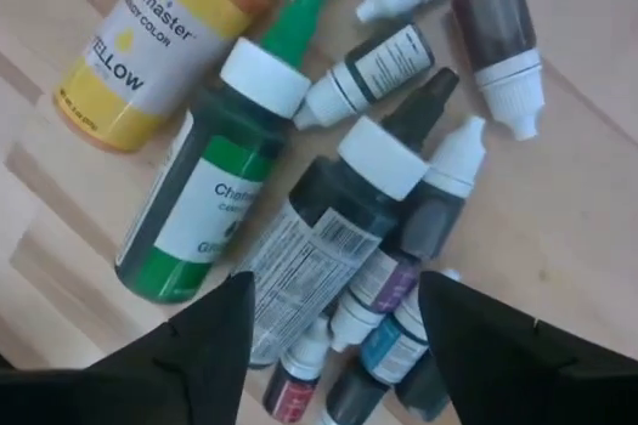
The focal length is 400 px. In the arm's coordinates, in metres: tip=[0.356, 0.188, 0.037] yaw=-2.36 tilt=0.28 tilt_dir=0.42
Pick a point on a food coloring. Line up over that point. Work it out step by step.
Food coloring: pixel (311, 205)
Where the gripper would land: (346, 264)
Error right in the image ≈ -0.011 m
Error up in the image ≈ 0.018 m
Image right, in the arm's axes = (cos(yaw), sin(yaw)) = (cos(-2.36), sin(-2.36)) = (-0.710, -0.704)
Image up, in the arm's axes = (-sin(yaw), cos(yaw)) = (0.704, -0.710)
Move = error right * image right + error up * image up = -0.011 * (-0.710, -0.704) + 0.018 * (0.704, -0.710) = (0.020, -0.005) m
Target = tip + move = (0.356, 0.188) + (0.020, -0.005) = (0.376, 0.183) m
Length of the move = sqrt(0.020^2 + (-0.005)^2) = 0.021 m
Lined up to begin with (within 0.02 m)? 0.021 >= 0.02, so no
